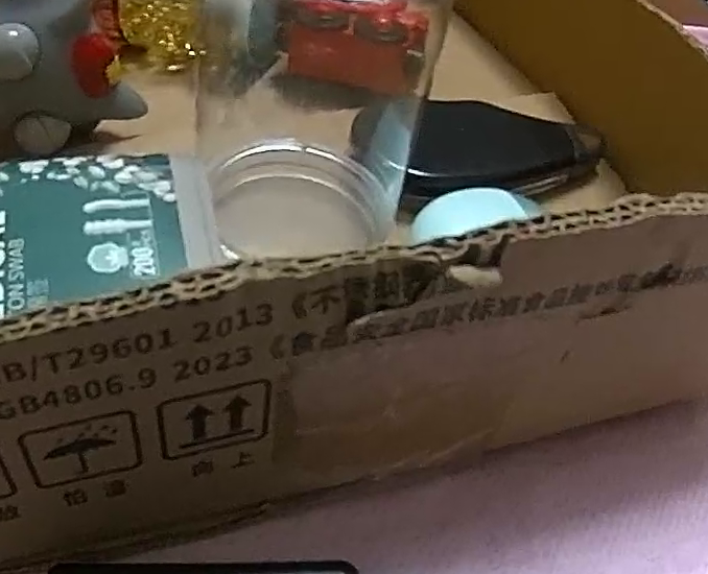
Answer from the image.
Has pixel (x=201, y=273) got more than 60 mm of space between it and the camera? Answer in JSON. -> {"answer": true}
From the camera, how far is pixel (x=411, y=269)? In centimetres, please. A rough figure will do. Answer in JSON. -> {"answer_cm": 12}
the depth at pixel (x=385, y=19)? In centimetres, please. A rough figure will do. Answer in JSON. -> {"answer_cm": 13}
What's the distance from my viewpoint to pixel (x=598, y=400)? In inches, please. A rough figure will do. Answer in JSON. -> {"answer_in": 7}
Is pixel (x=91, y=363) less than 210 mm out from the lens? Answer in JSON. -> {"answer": true}
